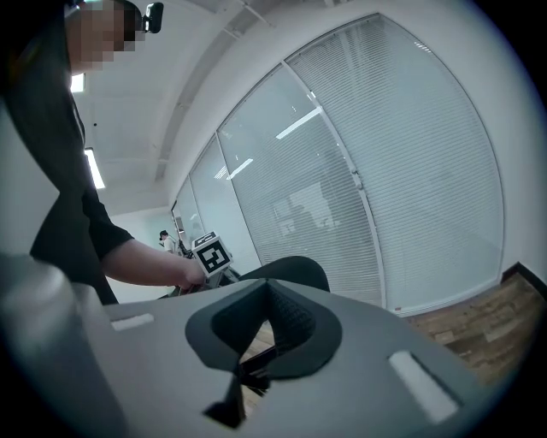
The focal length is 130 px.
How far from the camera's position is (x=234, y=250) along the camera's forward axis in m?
1.772

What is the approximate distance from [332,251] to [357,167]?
64.7 centimetres

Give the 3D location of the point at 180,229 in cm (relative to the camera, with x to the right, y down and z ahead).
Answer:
(-268.0, 35.3, 329.9)

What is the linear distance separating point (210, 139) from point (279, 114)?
46.60 inches

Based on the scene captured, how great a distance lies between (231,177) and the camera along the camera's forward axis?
149.4 centimetres

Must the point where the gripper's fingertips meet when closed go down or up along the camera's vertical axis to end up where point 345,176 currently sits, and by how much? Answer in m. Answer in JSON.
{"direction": "up", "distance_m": 0.333}

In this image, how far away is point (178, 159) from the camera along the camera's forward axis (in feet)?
7.966

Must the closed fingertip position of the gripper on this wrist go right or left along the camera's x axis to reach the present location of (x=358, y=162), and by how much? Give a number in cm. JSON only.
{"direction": "right", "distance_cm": 56.4}

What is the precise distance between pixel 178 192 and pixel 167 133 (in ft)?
4.628

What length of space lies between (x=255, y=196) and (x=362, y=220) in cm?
98.5

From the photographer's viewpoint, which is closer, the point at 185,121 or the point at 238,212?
the point at 238,212

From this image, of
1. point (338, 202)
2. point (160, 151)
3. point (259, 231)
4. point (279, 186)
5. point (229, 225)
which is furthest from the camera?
point (160, 151)

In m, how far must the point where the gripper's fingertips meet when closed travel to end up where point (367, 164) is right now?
0.925

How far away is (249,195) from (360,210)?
1044 mm

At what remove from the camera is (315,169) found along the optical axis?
0.910 m

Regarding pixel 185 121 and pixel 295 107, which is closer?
pixel 295 107

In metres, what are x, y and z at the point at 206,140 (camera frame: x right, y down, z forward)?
(-1.004, -1.165, 1.664)

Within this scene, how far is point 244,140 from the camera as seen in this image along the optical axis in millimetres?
1259

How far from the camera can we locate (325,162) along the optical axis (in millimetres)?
854

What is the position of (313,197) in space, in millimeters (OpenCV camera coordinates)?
(315, -158, 970)

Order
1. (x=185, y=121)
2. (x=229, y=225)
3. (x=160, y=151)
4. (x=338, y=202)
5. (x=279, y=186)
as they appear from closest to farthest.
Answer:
1. (x=338, y=202)
2. (x=279, y=186)
3. (x=229, y=225)
4. (x=185, y=121)
5. (x=160, y=151)

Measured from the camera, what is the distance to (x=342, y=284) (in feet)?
3.113

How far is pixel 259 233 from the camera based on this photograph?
1.402 metres

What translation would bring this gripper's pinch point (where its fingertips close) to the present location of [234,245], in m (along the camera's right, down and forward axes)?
(-0.525, 0.344, 1.636)

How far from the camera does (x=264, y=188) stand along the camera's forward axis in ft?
4.055

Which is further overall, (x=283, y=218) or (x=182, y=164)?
(x=182, y=164)

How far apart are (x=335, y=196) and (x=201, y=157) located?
2.102 m
